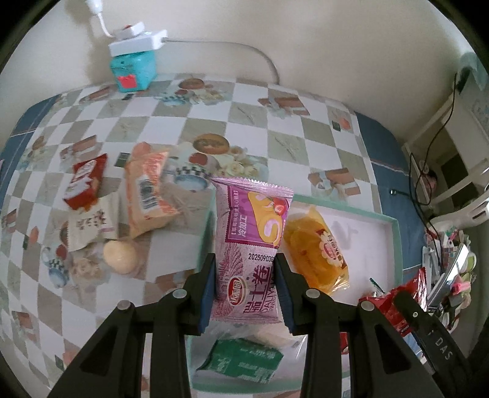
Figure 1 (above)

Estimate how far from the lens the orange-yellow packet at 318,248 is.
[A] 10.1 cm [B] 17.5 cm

B

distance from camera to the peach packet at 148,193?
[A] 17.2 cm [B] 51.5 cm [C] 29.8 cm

A

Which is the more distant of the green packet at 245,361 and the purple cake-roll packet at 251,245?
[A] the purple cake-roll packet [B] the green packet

B

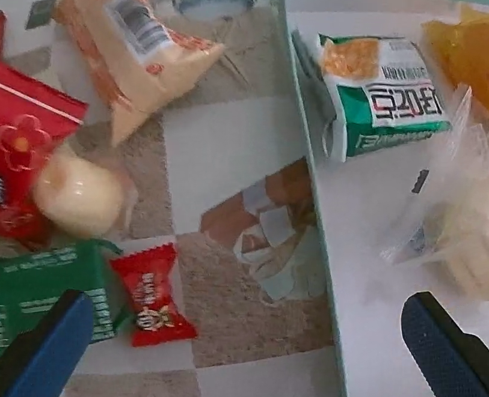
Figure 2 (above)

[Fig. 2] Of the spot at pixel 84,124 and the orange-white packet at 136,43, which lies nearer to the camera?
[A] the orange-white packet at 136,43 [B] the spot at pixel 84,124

A

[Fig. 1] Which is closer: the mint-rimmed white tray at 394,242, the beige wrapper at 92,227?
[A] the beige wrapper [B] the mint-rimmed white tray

A

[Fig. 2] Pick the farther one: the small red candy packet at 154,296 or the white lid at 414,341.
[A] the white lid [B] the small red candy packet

B

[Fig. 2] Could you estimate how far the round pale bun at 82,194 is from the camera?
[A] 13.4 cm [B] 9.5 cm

A

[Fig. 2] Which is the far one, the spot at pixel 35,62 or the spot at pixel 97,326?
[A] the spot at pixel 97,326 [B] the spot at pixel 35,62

B

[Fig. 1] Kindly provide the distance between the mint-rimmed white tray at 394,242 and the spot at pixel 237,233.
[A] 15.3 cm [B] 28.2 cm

B

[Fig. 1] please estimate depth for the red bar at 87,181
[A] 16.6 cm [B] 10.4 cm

A

